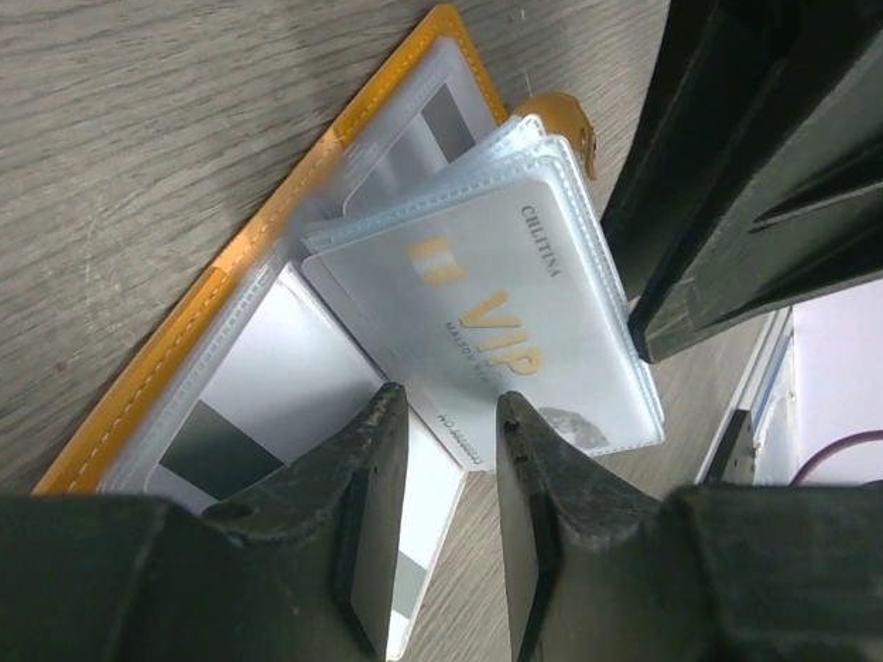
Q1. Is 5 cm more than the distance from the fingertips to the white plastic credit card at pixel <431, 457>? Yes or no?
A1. yes

